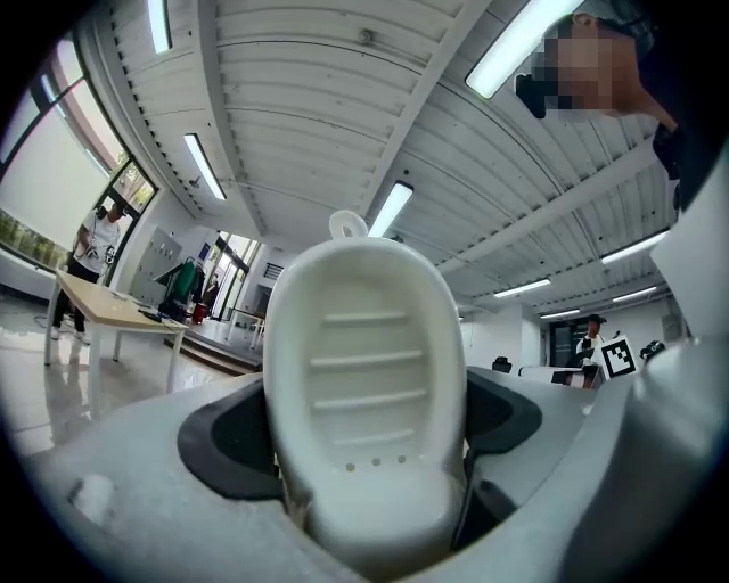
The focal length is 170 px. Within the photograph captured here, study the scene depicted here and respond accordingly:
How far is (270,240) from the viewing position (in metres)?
3.368

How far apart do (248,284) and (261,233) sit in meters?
2.801

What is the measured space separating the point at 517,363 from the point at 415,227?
4.649 metres

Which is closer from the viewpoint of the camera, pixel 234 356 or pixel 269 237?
pixel 234 356

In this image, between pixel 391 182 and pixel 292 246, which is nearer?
pixel 391 182

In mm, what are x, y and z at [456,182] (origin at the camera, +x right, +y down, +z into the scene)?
(998, -1148, 1588)

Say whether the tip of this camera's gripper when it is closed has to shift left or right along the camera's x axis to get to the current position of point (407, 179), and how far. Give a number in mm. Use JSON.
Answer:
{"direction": "right", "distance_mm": 464}

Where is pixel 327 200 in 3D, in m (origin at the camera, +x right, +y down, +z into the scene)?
(-0.547, -1.243, 2.294)

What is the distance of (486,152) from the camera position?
114.6 cm

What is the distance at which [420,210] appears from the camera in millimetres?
2125

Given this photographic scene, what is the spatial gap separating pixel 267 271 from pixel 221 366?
420.9 centimetres

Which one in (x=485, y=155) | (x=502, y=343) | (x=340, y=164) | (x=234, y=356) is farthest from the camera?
(x=502, y=343)

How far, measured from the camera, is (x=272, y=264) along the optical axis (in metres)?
5.718

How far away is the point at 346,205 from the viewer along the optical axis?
2.322 m

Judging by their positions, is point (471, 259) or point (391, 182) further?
point (471, 259)

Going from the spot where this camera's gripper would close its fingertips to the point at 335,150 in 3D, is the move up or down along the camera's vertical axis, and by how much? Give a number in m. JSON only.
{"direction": "up", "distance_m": 1.496}

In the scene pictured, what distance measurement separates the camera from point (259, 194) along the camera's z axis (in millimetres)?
2310

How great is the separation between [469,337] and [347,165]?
6028mm

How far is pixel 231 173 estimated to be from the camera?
1.690 m

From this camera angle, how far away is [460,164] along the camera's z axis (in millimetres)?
1369

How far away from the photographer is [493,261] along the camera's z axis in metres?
2.727

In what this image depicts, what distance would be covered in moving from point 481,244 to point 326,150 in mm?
2486

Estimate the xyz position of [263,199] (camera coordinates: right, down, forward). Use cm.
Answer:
(-169.2, -145.2, 243.2)

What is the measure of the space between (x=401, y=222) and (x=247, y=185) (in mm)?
2267

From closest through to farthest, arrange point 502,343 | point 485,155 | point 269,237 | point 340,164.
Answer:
point 485,155, point 340,164, point 269,237, point 502,343

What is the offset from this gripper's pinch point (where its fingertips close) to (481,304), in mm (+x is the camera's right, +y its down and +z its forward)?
(3412, 473, 4381)

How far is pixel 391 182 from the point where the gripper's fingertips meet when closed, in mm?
2151
